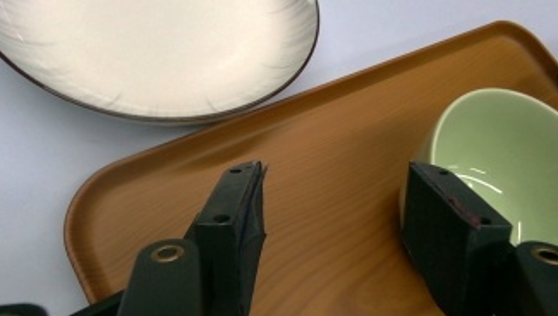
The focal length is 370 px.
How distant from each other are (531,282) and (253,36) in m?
0.22

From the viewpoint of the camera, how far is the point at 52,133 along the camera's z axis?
193mm

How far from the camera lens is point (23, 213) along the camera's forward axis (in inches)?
6.86

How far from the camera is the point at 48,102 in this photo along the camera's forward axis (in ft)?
0.65

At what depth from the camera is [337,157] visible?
0.748ft

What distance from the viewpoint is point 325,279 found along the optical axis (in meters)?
0.19

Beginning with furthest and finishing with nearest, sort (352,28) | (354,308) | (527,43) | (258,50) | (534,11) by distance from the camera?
(534,11) → (527,43) → (352,28) → (258,50) → (354,308)

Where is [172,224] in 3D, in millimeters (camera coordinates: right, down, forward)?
(-53, 33, 187)

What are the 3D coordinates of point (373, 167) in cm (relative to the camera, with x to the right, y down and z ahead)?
(6.0, 0.6, 23.1)

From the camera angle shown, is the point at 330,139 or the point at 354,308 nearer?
the point at 354,308

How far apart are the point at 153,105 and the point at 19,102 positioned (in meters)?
0.06

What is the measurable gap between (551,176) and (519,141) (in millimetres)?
27

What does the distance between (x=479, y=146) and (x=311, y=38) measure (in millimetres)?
120

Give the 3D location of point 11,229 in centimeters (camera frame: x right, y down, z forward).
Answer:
(-11.9, 3.2, 17.0)

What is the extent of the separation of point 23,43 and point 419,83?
0.801ft

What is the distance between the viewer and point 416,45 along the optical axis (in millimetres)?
293

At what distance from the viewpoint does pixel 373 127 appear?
0.802 feet

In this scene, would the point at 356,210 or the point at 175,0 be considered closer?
the point at 356,210

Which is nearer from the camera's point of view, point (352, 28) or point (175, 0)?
point (175, 0)

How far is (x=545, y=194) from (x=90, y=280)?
0.805ft

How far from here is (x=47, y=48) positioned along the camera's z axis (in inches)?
7.94

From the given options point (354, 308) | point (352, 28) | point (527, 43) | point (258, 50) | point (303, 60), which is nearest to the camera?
point (354, 308)

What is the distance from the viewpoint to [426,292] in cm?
20.4
